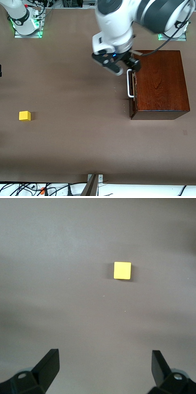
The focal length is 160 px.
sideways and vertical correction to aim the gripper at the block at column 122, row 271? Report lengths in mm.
right by 28mm, up by 100mm
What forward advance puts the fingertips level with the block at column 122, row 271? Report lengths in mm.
about 322mm
